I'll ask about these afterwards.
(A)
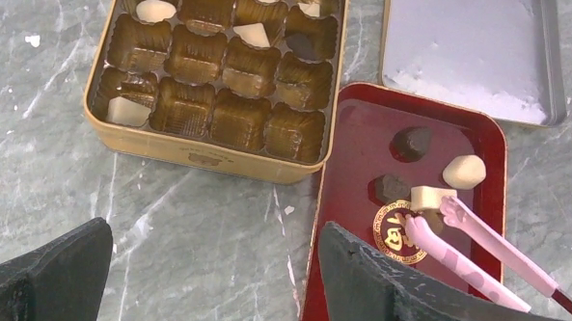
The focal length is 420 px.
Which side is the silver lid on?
right

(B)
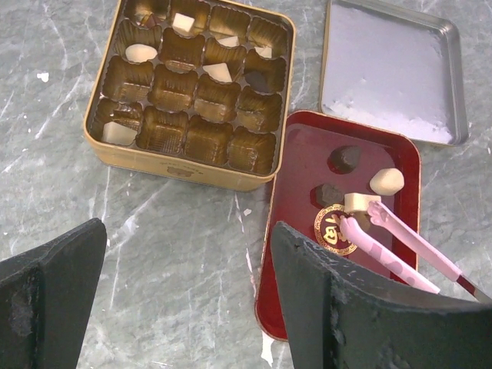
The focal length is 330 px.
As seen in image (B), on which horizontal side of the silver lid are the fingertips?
left

